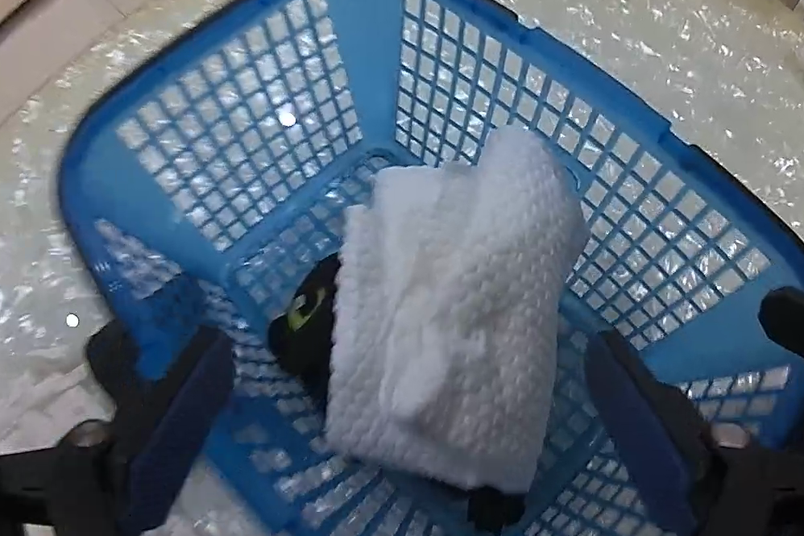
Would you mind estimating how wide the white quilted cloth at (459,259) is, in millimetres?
That'd be about 81mm.
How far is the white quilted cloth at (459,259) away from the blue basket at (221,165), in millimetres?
125mm
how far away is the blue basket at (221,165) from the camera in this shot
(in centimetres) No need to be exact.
The depth is 22cm.
